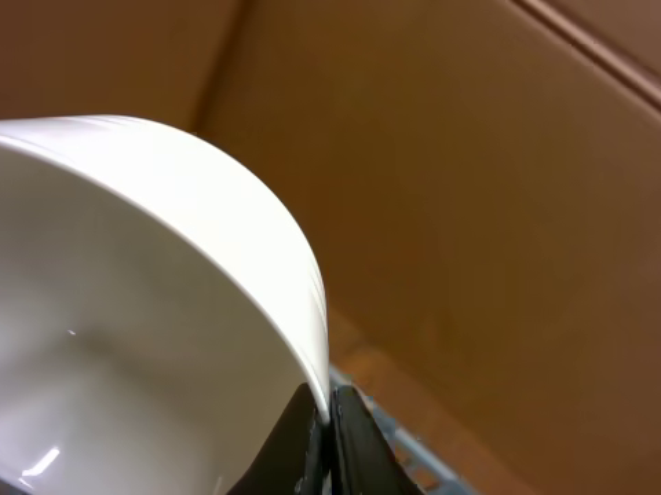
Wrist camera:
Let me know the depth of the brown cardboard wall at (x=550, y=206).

Approximately 49.0 cm

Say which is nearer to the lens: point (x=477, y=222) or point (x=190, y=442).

Point (x=190, y=442)

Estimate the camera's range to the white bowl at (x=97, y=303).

Approximately 14.6 cm

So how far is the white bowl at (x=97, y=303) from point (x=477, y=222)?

Approximately 46.3 cm

